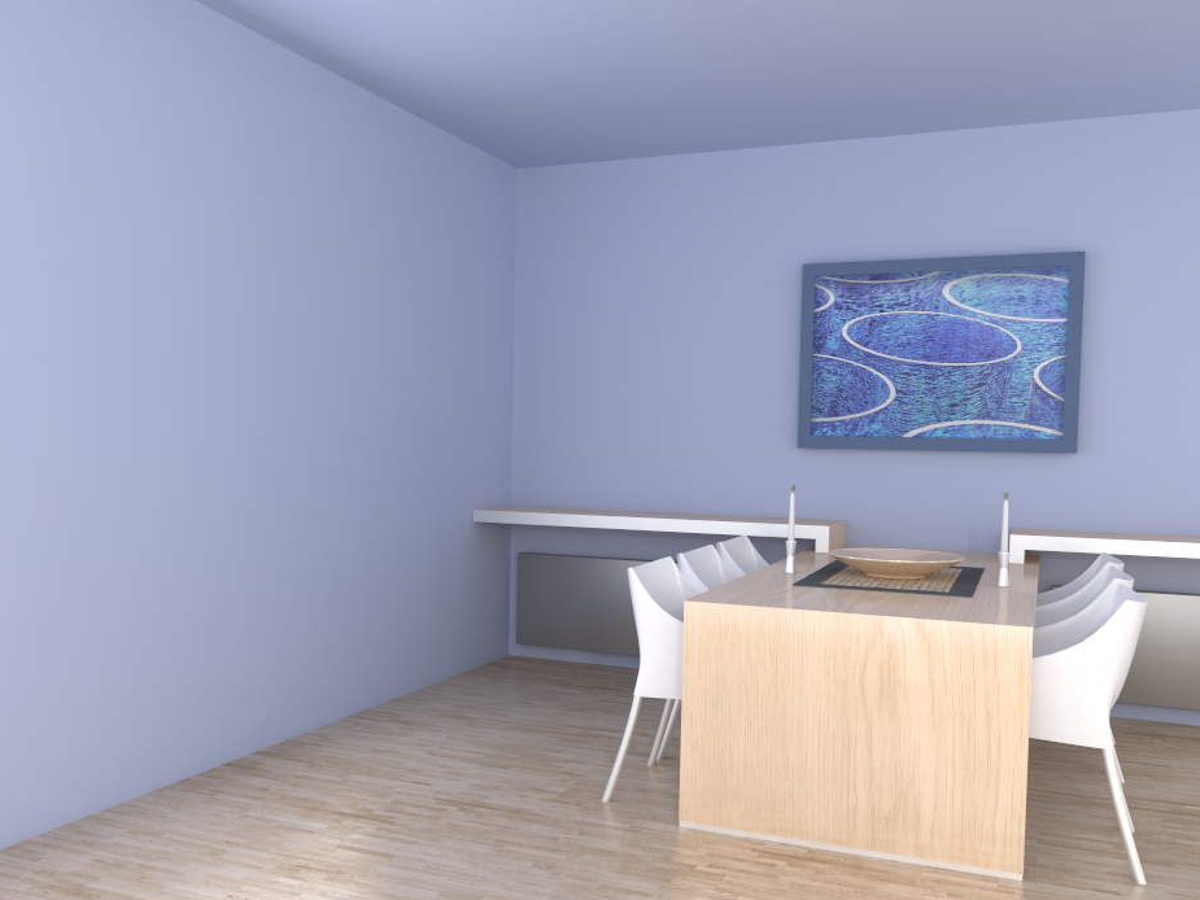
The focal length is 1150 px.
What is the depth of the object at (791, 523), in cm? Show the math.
Opposite edges: (794, 485), (789, 573)
Real size ≈ 34.1 cm
Apparent size = √((794 - 789)² + (573 - 485)²) = 88 px
Depth = focal length · real size / apparent size = 1150 · 34.1 / 88 = 445.6 cm
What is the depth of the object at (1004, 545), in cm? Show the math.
Opposite edges: (1005, 490), (1003, 587)
Real size ≈ 34.6 cm
Apparent size = √((1005 - 1003)² + (587 - 490)²) = 97 px
Depth = focal length · real size / apparent size = 1150 · 34.6 / 97 = 410.2 cm
